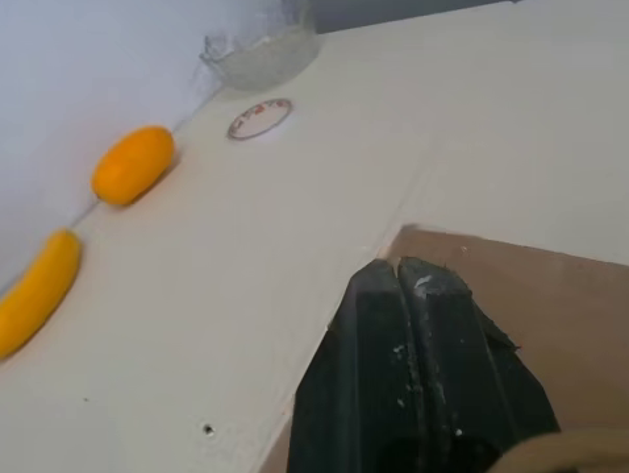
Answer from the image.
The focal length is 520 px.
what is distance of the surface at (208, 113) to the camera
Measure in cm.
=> ~73.1 centimetres
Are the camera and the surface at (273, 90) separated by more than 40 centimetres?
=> yes
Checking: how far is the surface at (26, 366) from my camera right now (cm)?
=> ~46.3 centimetres
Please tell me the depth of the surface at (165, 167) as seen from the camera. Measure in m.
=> ~0.636 metres
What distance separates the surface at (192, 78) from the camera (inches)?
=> ~29.8 inches
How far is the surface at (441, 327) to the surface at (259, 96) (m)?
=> ~0.672 metres
